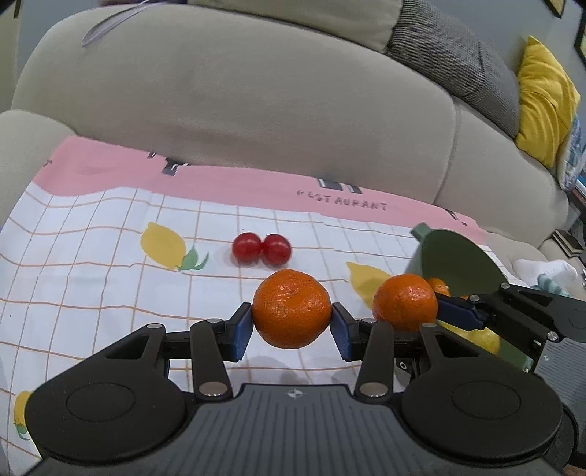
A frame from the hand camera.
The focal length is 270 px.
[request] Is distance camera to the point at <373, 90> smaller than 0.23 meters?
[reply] No.
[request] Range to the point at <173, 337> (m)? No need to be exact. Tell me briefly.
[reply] From the viewpoint of this photo, the point at <173, 337> is 0.09 meters away.
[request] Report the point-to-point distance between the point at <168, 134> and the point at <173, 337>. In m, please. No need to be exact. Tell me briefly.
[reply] Taking depth into account, the point at <168, 134> and the point at <173, 337> are 0.41 meters apart.
